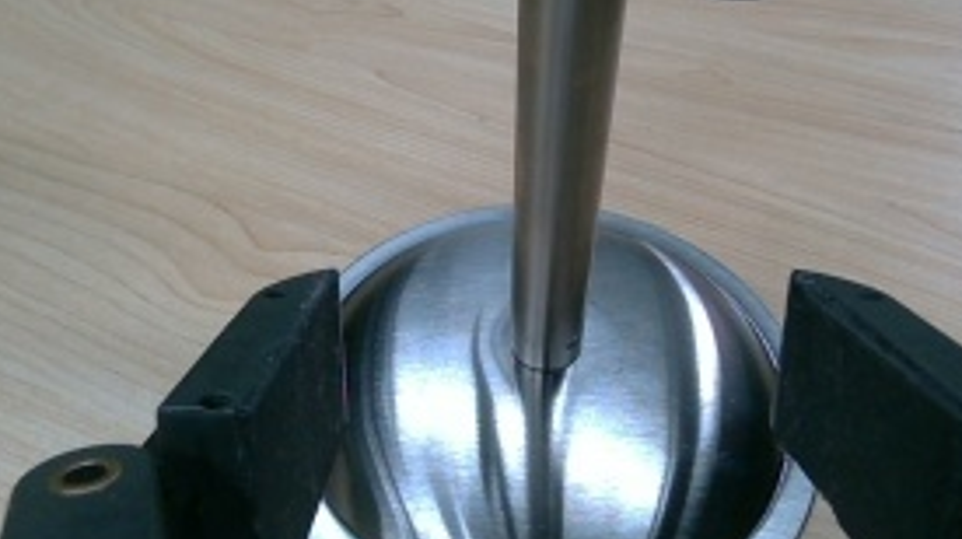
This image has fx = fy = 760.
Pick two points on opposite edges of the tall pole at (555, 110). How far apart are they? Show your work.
Physical size ≈ 1.7 cm
Opposite edges: (519, 109), (610, 112)
Size in the image = √((610 − 519)² + (112 − 109)²) = 91 px
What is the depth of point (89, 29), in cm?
35.3
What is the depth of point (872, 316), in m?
0.086
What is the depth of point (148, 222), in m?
0.259
